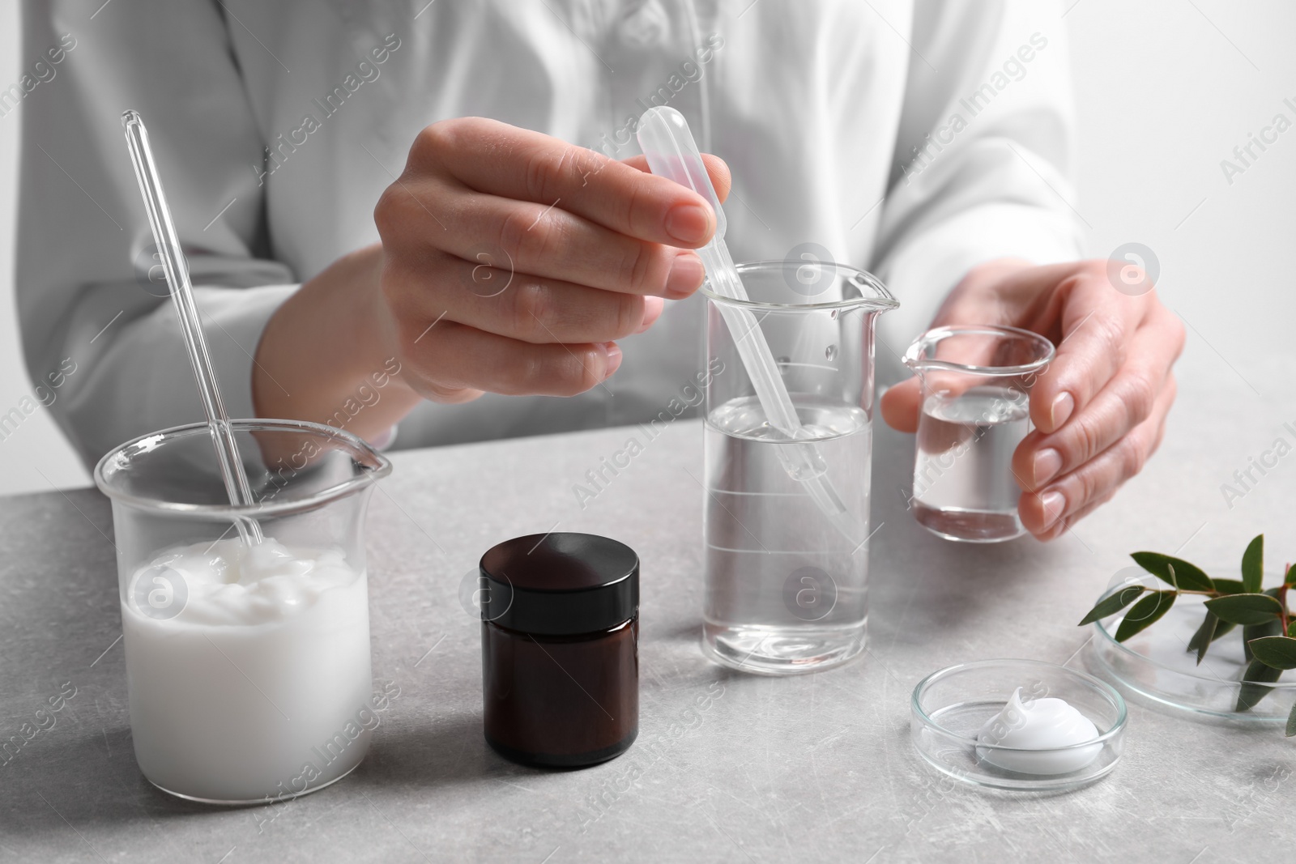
larger physical object the glass beaker with white cream seen at (245, 609) or the amber glass jar seen at (560, 648): the glass beaker with white cream
the amber glass jar seen at (560, 648) grasp width: 0.044 m
length of the brown jar lid seen at (559, 583): 0.045 m
